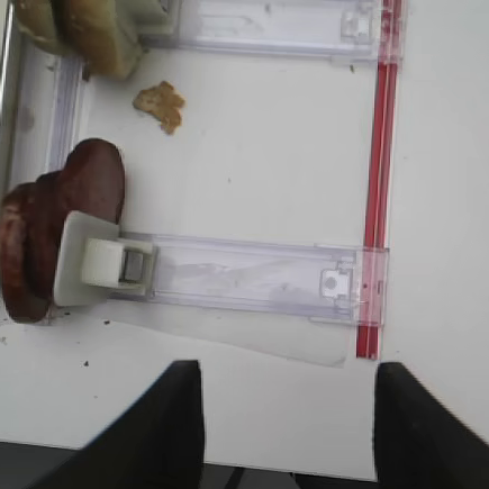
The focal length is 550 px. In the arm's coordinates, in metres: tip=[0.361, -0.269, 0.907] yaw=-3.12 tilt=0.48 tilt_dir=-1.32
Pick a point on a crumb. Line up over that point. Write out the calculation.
Crumb: pixel (160, 101)
Going straight down, the gripper lands at: (322, 348)
Error right in the image ≈ -0.083 m
Error up in the image ≈ 0.124 m
Image right, in the arm's axes = (cos(yaw), sin(yaw)) = (cos(-3.12), sin(-3.12)) = (-1.000, -0.022)
Image up, in the arm's axes = (-sin(yaw), cos(yaw)) = (0.022, -1.000)
Move = error right · image right + error up · image up = -0.083 · (-1.000, -0.022) + 0.124 · (0.022, -1.000) = (0.086, -0.122) m
Goal = tip + move = (0.361, -0.269) + (0.086, -0.122) = (0.447, -0.391) m
Distance to move = √(0.086² + (-0.122)²) = 0.149 m
Already lined up (within 0.02 m)? 0.149 ≥ 0.02, so no
